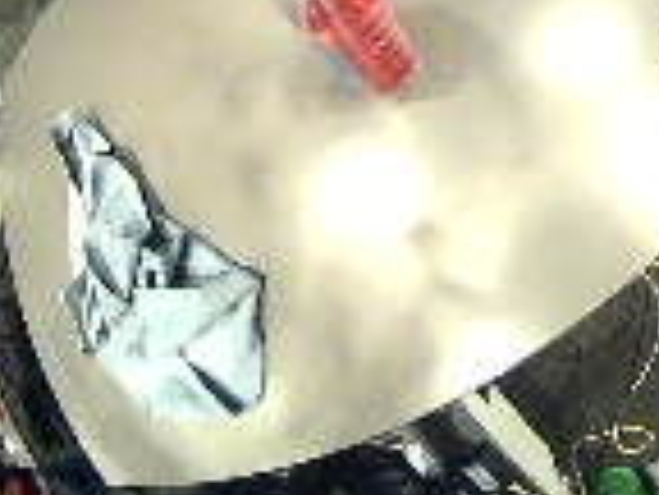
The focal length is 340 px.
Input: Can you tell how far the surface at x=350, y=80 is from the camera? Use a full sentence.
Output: Measured from the camera, the surface at x=350, y=80 is 29 cm away.
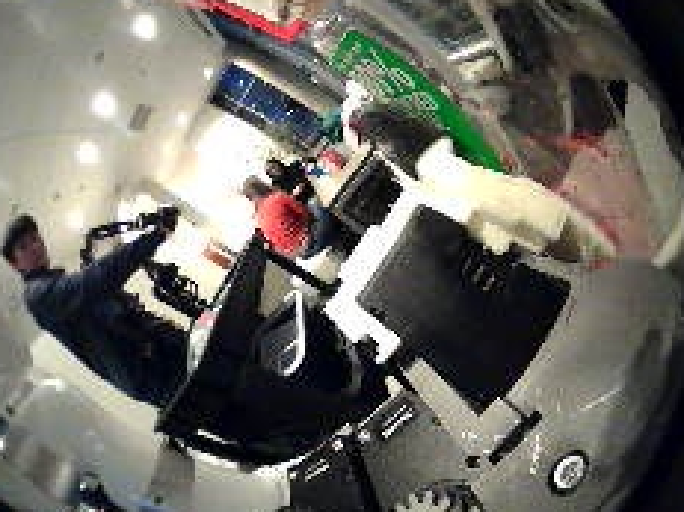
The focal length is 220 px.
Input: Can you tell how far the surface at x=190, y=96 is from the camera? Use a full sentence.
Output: Measured from the camera, the surface at x=190, y=96 is 411 cm away.
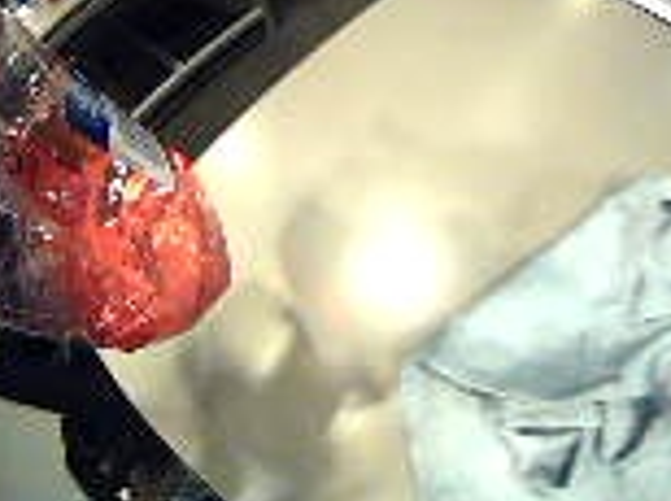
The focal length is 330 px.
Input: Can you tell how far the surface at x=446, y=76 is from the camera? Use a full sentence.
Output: Measured from the camera, the surface at x=446, y=76 is 36 cm away.
